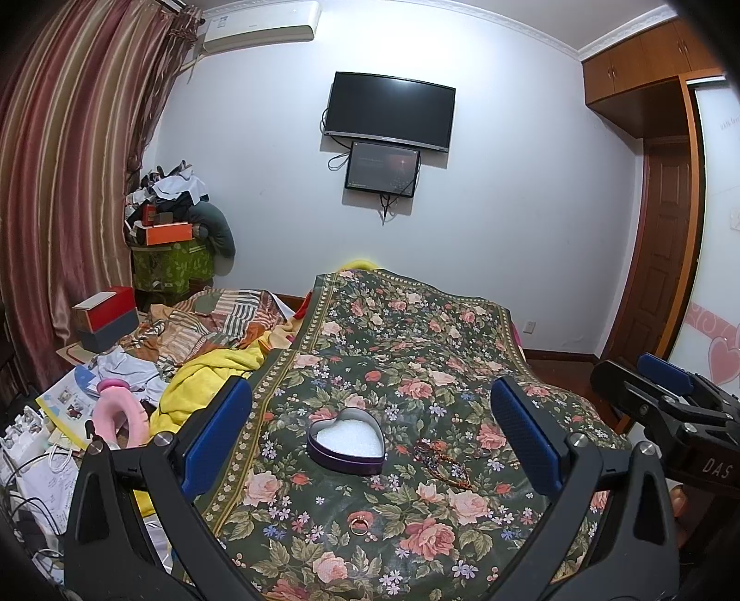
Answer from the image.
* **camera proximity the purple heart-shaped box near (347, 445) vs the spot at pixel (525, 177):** The purple heart-shaped box near (347, 445).
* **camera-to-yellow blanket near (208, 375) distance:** 18.9 inches.
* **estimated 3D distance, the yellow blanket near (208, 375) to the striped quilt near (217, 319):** 23.4 inches.
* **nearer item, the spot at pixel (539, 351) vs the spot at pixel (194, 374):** The spot at pixel (194, 374).
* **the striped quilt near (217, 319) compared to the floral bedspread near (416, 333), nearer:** The floral bedspread.
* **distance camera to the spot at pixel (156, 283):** 51.3 inches.
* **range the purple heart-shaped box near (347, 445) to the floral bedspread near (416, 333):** 20.9 inches.
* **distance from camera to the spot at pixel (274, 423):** 14.2 inches.
